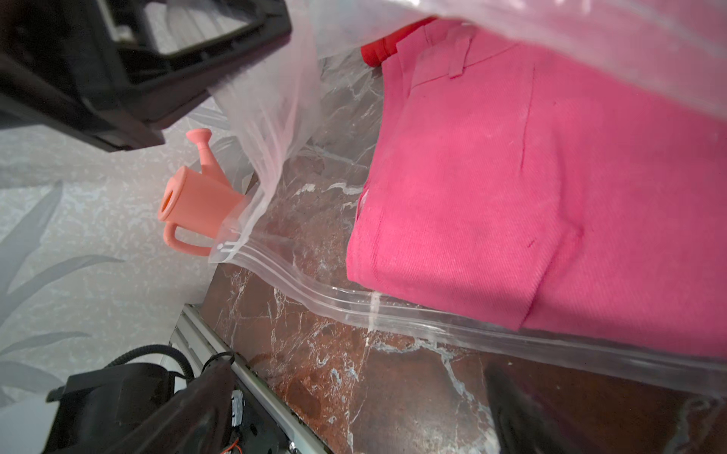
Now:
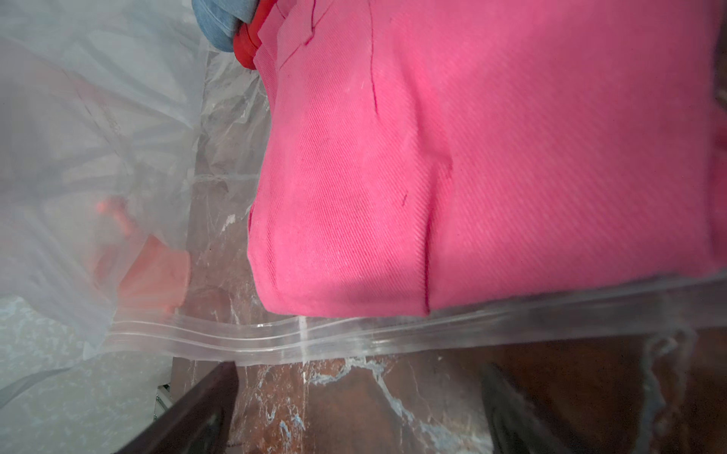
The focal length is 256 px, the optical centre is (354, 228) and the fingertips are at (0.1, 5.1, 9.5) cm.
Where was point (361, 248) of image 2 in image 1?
[476, 264]
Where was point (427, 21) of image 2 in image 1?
[593, 124]
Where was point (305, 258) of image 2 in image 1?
[417, 253]
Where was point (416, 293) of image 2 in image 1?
[520, 313]
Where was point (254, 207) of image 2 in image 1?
[367, 194]
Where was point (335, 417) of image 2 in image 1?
[393, 379]
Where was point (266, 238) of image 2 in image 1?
[377, 224]
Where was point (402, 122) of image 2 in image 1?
[546, 187]
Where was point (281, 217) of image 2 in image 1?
[396, 213]
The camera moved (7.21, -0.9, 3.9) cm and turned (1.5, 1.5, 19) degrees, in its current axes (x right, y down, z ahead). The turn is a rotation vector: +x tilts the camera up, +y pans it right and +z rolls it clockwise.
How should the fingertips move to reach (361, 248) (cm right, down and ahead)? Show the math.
Match in image 1: (476, 264)
Lens distortion: small
Corrected for the turn = (476, 264) rotated by (-1.5, -1.5, -19) degrees = (474, 230)
Shift in x = 474 - 361 = 113 px
Pixels from centre = 474 - 354 = 120 px
Depth = (focal length * move right - pixels from centre * move ahead) / shift = (256 * 7.21 - 120 * 3.9) / 113 = (1845.76 - 468) / 113 = 1377.76 / 113 = 12.2 cm
Right of the camera = (x - centre x) * depth / focal length = (361 - 354) * 12.2 / 256 = 0.3 cm
Down from the camera = (y - centre y) * depth / focal length = (248 - 228) * 12.2 / 256 = 1.0 cm
Offset = (right, down, depth) - fingertips = (0.3, 1.0, 12.2) - (0.1, 5.1, 9.5) = (0.2, -4.1, 2.7) cm
If I closed now, would that point be between the fingertips? no
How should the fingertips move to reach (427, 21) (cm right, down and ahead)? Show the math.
Match in image 1: (593, 124)
Lens distortion: small
Corrected for the turn = (593, 124) rotated by (-1.5, -1.5, -19) degrees = (534, 66)
Shift in x = 534 - 427 = 107 px
Pixels from centre = 534 - 354 = 180 px
Depth = (focal length * move right - pixels from centre * move ahead) / shift = (256 * 7.21 - 180 * 3.9) / 107 = (1845.76 - 702) / 107 = 1143.76 / 107 = 10.7 cm
Right of the camera: about 3.1 cm
Down from the camera: about -8.1 cm
Offset = (right, down, depth) - fingertips = (3.1, -8.1, 10.7) - (0.1, 5.1, 9.5) = (3.0, -13.2, 1.2) cm
If I closed now, would that point be between the fingertips? no
